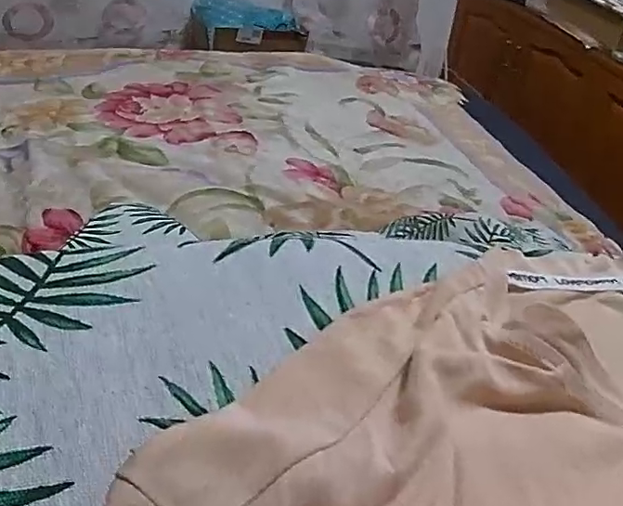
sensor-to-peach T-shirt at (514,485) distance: 5.5 inches
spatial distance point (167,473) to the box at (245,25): 67.0 inches
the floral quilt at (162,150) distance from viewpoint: 30.8 inches
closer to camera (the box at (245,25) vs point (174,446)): point (174,446)
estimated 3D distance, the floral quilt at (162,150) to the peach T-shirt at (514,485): 28.5 inches
